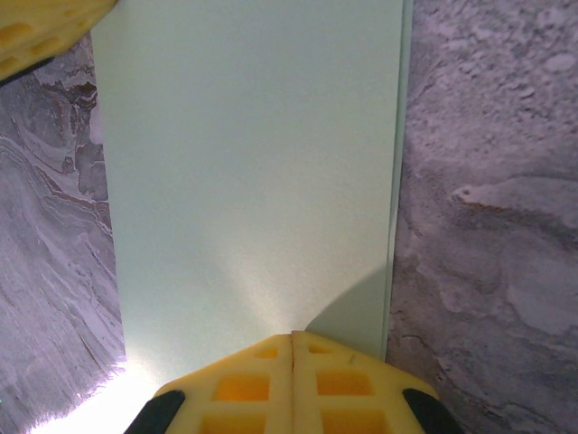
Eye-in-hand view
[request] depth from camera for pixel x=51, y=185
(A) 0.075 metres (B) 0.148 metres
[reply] (B) 0.148 metres
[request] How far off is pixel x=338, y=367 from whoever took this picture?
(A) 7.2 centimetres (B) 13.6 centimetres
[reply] (A) 7.2 centimetres
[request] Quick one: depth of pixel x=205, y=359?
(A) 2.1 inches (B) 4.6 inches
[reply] (B) 4.6 inches
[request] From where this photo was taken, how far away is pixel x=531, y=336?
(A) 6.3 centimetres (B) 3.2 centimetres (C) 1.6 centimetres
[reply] (A) 6.3 centimetres
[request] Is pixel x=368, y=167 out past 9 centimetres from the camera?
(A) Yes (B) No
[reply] (B) No
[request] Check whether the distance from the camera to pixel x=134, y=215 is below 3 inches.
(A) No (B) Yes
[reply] (A) No
